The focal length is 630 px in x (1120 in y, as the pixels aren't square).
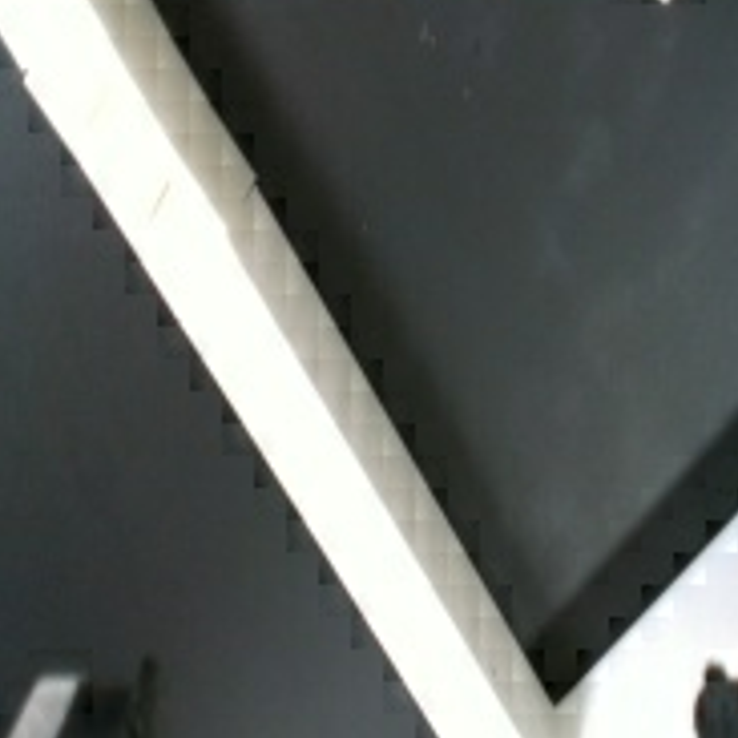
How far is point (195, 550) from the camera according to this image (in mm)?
229

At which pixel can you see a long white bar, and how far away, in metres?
[235,284], 0.171 metres

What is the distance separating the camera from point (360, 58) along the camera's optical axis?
18.1 cm

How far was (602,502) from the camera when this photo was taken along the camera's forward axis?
0.675 feet

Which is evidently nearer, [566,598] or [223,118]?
[223,118]

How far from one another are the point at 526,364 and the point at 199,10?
113 millimetres

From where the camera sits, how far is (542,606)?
21.6 cm

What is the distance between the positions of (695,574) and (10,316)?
0.750 feet

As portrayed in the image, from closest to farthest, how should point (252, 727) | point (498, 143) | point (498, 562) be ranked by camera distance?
point (498, 143) → point (498, 562) → point (252, 727)

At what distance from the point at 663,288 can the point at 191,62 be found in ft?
0.470

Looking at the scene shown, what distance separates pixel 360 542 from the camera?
187 millimetres

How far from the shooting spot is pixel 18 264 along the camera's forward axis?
0.686ft

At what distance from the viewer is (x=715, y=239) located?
182 millimetres

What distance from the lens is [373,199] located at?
190 mm

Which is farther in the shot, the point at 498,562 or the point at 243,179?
the point at 498,562

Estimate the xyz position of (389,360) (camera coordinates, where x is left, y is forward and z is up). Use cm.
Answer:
(-0.6, 20.1, 0.1)

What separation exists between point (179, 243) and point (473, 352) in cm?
8.9

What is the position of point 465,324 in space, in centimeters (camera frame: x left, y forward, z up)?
(-3.0, 19.7, 0.8)
